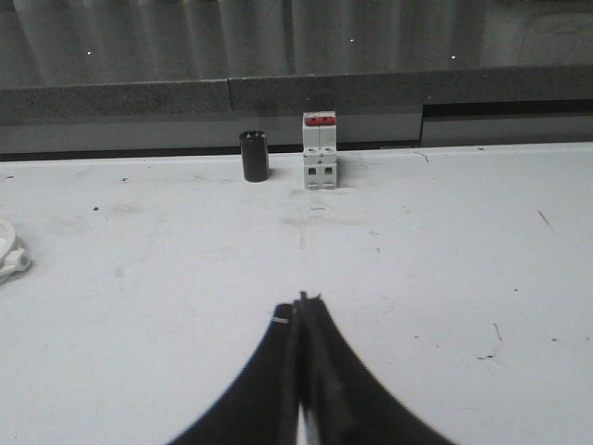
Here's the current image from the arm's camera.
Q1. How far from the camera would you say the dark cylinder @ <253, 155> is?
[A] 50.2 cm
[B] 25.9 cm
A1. [A] 50.2 cm

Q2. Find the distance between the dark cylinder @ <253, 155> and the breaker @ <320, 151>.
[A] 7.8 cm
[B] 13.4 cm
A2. [A] 7.8 cm

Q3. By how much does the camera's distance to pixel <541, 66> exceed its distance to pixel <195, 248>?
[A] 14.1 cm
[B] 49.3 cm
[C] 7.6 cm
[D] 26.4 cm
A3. [C] 7.6 cm

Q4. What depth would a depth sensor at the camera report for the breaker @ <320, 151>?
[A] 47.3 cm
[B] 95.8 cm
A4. [A] 47.3 cm

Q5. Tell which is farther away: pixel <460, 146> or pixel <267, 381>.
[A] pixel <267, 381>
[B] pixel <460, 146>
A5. [B] pixel <460, 146>

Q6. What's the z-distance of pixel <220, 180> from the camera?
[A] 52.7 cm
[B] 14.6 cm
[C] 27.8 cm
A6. [A] 52.7 cm

